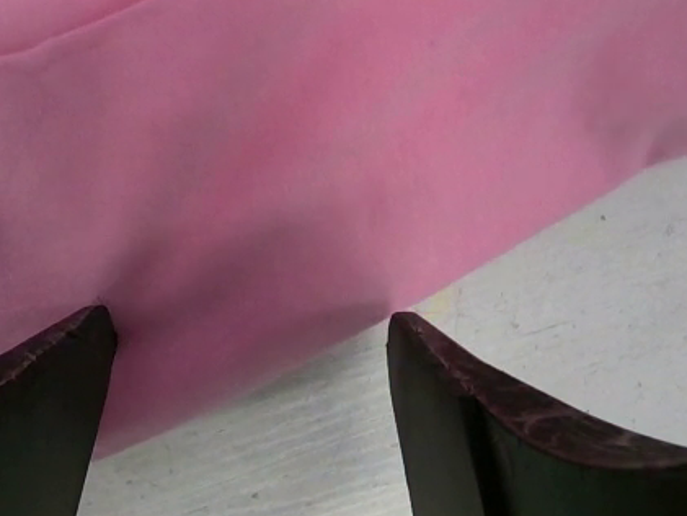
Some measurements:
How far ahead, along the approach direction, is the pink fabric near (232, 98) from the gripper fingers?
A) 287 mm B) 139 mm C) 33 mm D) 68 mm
C)
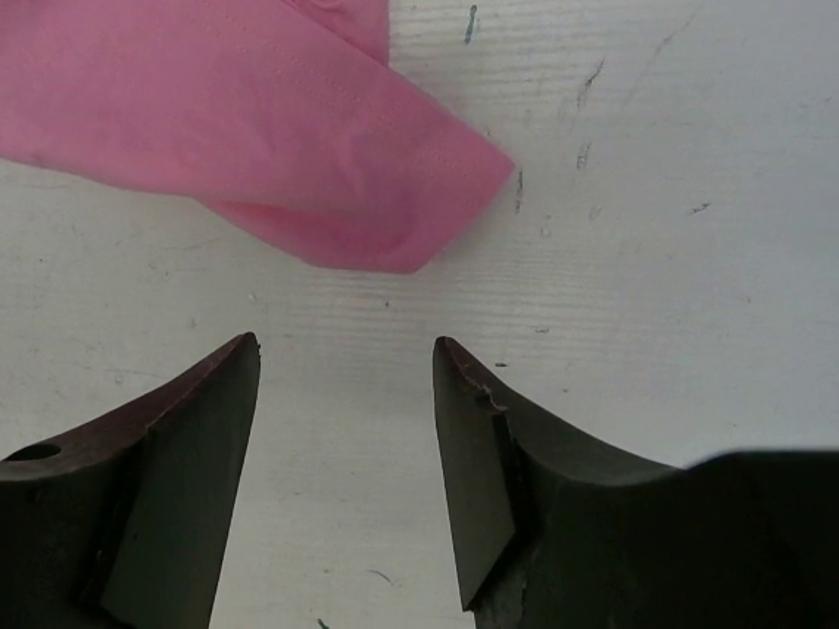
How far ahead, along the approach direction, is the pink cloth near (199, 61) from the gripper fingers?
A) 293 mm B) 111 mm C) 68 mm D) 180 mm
B)
